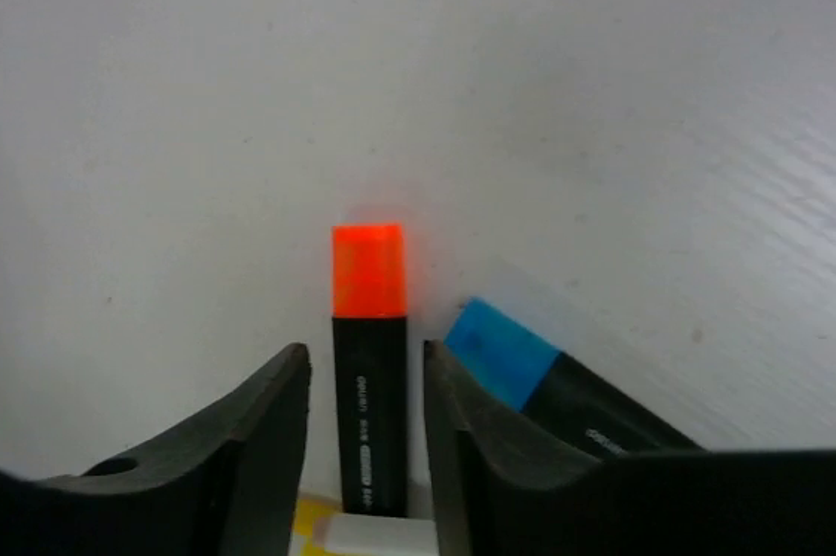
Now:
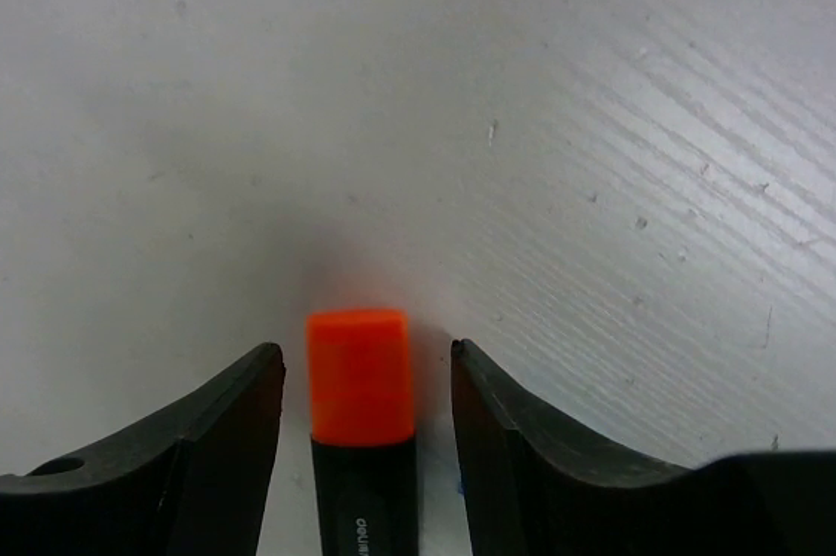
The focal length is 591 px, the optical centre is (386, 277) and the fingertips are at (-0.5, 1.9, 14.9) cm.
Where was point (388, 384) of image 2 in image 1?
[389, 274]
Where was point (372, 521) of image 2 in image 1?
[371, 379]
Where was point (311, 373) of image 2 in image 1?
[333, 267]
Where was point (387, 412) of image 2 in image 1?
[386, 294]
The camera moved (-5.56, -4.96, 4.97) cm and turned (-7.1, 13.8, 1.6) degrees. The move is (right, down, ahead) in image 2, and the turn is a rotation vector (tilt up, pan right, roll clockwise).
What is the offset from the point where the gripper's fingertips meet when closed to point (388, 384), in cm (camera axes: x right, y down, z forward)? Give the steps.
In image 1: (389, 274)
Lens distortion: small
Without the rotation = (389, 274) rotated by (7.1, -13.8, -1.6) degrees = (242, 201)
Shift in y = 201 - 384 = -183 px
Pixels from centre = 201 - 277 = -76 px
Depth = (focal length × move down - pixels from centre × move ahead) / shift = (591 × (-4.96) - (-76) × 4.97) / (-183) = (-2931.36 - (-377.72)) / (-183) = -2553.64 / (-183) = 14.0 cm
Right of the camera = (x - centre x) × depth / focal length = (388 - 386) × 14.0 / 591 = 0.0 cm
Down from the camera = (y - centre y) × depth / focal length = (384 - 277) × 14.0 / 591 = 2.5 cm
Offset = (right, down, depth) - fingertips = (0.0, 2.5, 14.0) - (-0.5, 1.9, 14.9) = (0.5, 0.6, -0.9) cm
Would the fingertips close on that exact spot? yes
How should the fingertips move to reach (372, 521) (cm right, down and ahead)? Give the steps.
In image 1: (371, 379)
Lens distortion: small
Without the rotation = (371, 379) rotated by (7.1, -13.8, -1.6) degrees = (228, 309)
Shift in y = 309 - 521 = -212 px
Pixels from centre = 309 - 277 = 32 px
Depth = (focal length × move down - pixels from centre × move ahead) / shift = (591 × (-4.96) - 32 × 4.97) / (-212) = (-2931.36 - 159.04) / (-212) = -3090.4 / (-212) = 14.6 cm
Right of the camera = (x - centre x) × depth / focal length = (372 - 386) × 14.6 / 591 = -0.3 cm
Down from the camera = (y - centre y) × depth / focal length = (521 - 277) × 14.6 / 591 = 6.0 cm
Offset = (right, down, depth) - fingertips = (-0.3, 6.0, 14.6) - (-0.5, 1.9, 14.9) = (0.2, 4.1, -0.3) cm
Would the fingertips close on that exact spot? no
